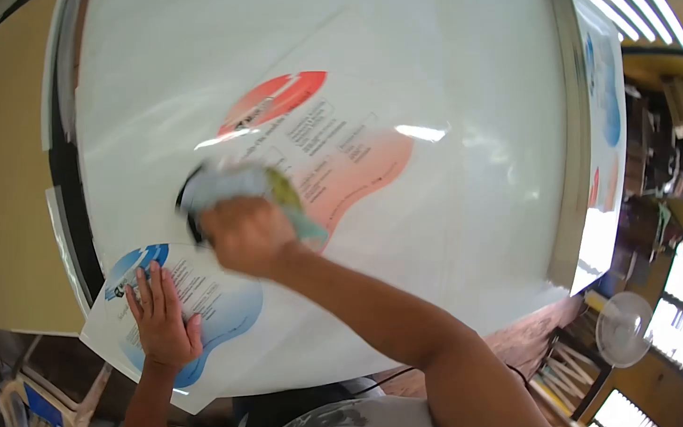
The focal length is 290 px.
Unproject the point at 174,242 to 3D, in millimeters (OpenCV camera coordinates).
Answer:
(-226, 37, 342)

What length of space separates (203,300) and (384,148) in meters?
0.34

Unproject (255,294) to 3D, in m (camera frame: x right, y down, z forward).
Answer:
(-0.124, 0.116, 0.393)

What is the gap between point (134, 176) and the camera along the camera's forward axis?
328 mm

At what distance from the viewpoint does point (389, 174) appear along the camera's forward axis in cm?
40.1

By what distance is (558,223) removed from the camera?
20.85 inches

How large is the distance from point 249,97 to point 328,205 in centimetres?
17.7

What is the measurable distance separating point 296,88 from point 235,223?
0.604 ft

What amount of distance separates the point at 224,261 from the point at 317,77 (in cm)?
25.6

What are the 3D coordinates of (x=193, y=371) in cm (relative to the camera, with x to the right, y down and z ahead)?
(-25.1, 26.8, 39.0)

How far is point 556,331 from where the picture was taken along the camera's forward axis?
2.04 m

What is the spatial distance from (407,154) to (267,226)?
220 mm

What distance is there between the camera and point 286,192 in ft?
1.20

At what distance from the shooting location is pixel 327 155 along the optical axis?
1.217 ft

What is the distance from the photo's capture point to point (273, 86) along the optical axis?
13.05 inches

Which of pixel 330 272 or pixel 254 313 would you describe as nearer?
pixel 330 272

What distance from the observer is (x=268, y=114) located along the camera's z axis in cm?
33.7

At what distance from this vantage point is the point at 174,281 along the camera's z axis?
35.3 centimetres

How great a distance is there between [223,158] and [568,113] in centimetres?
67.7
